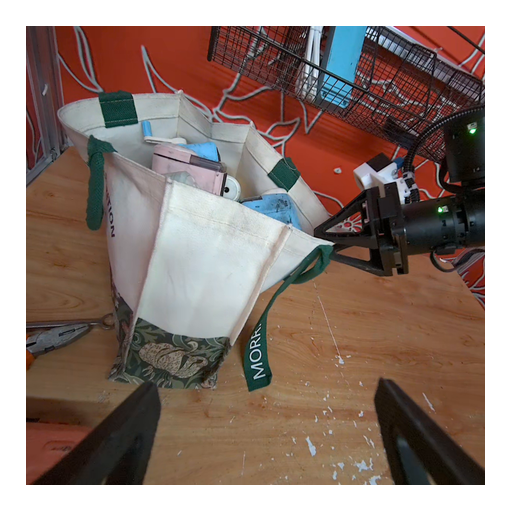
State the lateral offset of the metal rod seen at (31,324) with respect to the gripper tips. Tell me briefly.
Probably 26.9 cm to the left.

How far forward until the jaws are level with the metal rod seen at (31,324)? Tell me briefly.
16.6 cm from the fingertips.

